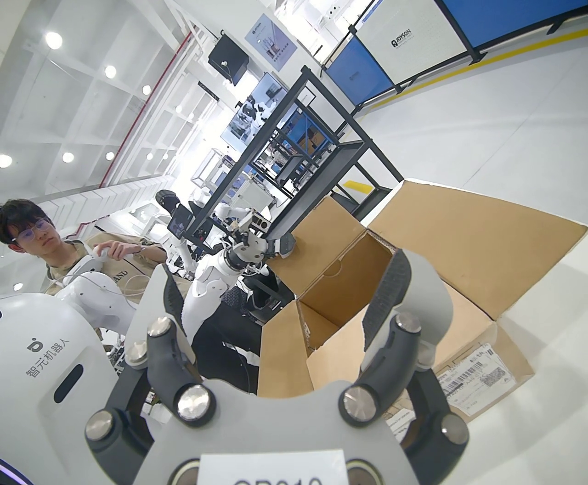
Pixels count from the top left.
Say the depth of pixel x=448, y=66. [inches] 88.9 in.
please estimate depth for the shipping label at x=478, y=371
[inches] 9.2 in.
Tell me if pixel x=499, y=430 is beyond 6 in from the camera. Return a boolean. True
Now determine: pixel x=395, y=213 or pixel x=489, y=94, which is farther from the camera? Pixel x=489, y=94.
